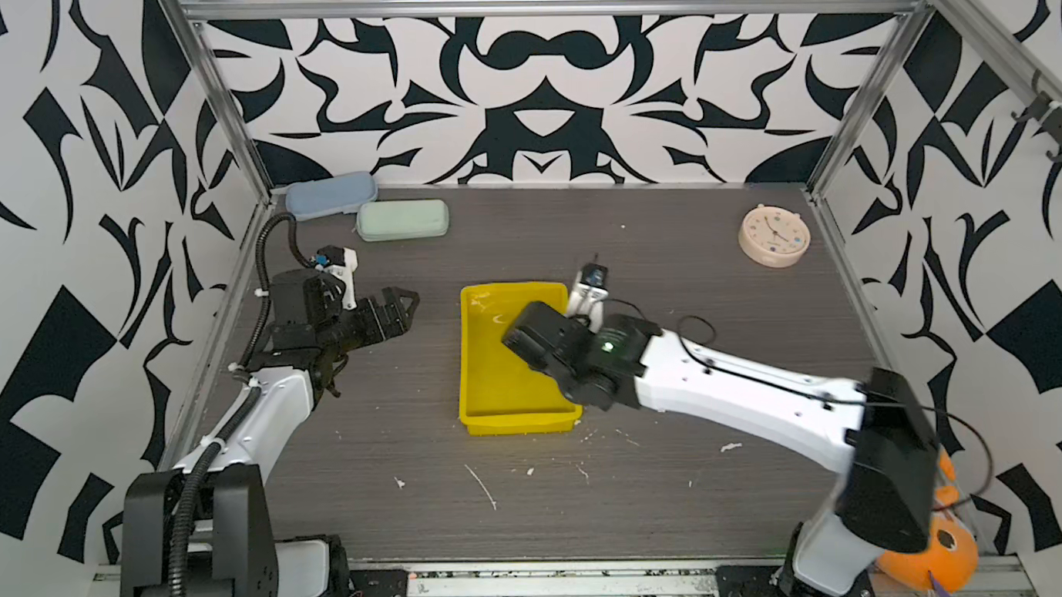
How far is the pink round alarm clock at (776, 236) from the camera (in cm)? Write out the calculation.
Opposite edges: (740, 236), (812, 236)
Actual span ≈ 14.0 cm
Span in the image = 812 − 740 = 72 px
Focal length ≈ 580 px
Depth = focal length × actual span / span in the image = 580 × 14.0 / 72 = 112.8 cm
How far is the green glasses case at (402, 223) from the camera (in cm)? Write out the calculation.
Opposite edges: (356, 223), (448, 223)
Actual span ≈ 18.2 cm
Span in the image = 448 − 356 = 92 px
Depth = focal length × actual span / span in the image = 580 × 18.2 / 92 = 114.7 cm
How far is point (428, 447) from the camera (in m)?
0.889
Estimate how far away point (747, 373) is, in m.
0.505
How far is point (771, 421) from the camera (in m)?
0.484
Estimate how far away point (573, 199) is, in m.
1.271
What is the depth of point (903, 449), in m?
0.492
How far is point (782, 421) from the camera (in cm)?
47.5
